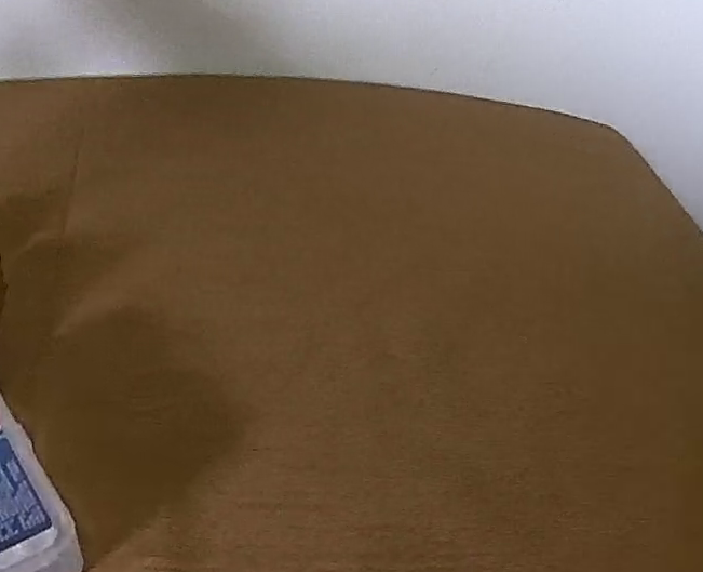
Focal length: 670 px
The camera's distance to pixel (104,279) comes out to 0.292 m.
The camera's distance to pixel (302,413) comes out to 0.253 m.
The camera's distance to pixel (677,138) comes out to 0.572 m.
The camera's distance to pixel (25,289) comes out to 0.278 m.
The camera's distance to pixel (356,422) comes out to 0.254 m.
The camera's distance to pixel (469,533) comes out to 0.225 m.
